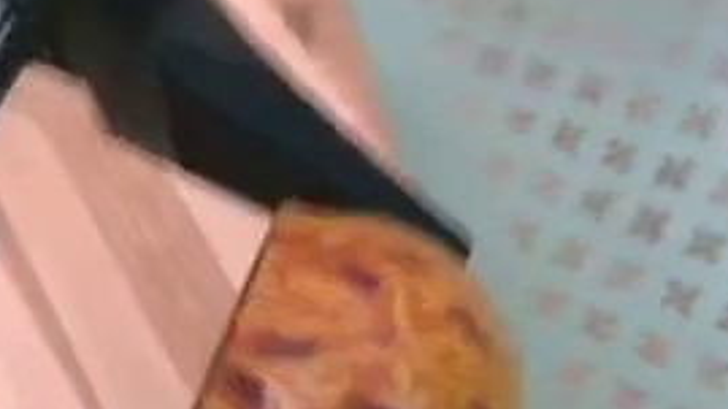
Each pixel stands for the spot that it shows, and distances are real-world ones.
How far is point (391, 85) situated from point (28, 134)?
12.43 inches

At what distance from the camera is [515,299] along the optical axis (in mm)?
191

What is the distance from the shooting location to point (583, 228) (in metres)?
0.190

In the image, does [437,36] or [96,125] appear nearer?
[437,36]

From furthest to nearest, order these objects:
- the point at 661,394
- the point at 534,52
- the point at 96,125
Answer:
the point at 96,125, the point at 534,52, the point at 661,394

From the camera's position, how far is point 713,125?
18.6 centimetres

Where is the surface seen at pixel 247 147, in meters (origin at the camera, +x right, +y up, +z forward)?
(-0.018, 0.008, 0.130)

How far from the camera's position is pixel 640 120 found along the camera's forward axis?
19.1cm

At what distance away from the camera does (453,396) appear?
98 millimetres

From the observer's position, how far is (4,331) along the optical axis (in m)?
0.441

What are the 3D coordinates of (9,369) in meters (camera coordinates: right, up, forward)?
(-0.186, -0.086, 0.434)

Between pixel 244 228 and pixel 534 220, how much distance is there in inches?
8.86

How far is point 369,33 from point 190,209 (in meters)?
0.216

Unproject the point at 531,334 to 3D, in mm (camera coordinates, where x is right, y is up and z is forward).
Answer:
(34, -28, 187)

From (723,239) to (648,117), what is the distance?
2.9 centimetres

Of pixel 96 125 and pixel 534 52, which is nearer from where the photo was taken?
pixel 534 52

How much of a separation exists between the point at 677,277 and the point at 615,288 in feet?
0.038

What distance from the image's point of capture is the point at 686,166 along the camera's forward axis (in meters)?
0.186

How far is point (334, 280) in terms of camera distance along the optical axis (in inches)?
3.92

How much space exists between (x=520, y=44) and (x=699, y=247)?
59mm

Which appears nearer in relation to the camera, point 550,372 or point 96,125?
point 550,372

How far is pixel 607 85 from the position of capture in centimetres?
19.6

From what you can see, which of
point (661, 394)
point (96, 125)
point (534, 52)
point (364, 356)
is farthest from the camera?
point (96, 125)
